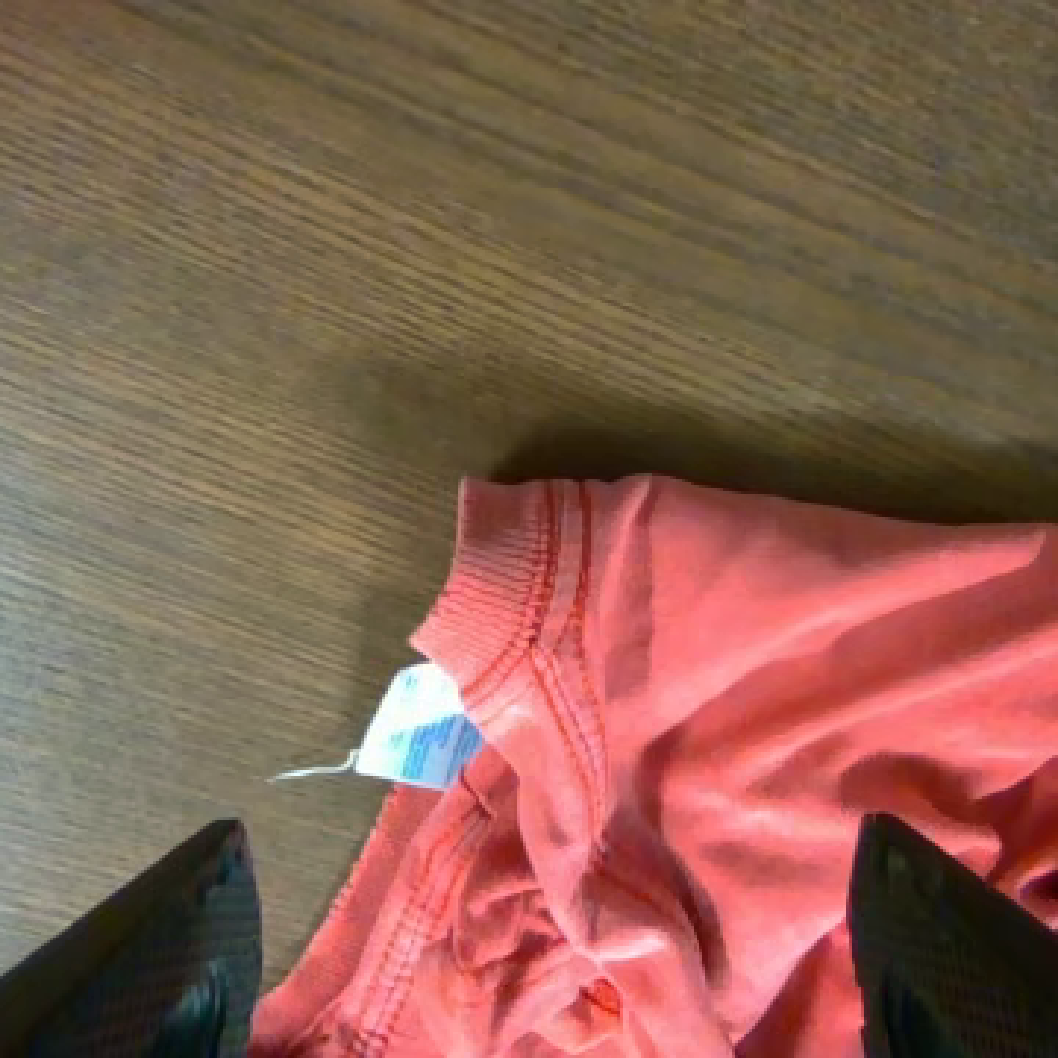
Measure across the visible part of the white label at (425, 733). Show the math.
Actual size ≈ 2.2 cm
Edge pixels: (377, 709), (472, 757)
Size in pixels = √((472 - 377)² + (757 - 709)²) = 106 px
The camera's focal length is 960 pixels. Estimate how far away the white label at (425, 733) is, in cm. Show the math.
Distance = focal length × actual size / size in pixels = 960 × 2.2 / 106 = 19.9 cm
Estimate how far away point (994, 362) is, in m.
0.192
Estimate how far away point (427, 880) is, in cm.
20.0
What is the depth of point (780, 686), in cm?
18.2
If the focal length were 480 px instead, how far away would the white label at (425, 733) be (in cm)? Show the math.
Distance = focal length × actual size / size in pixels = 480 × 2.2 / 106 = 10.0 cm
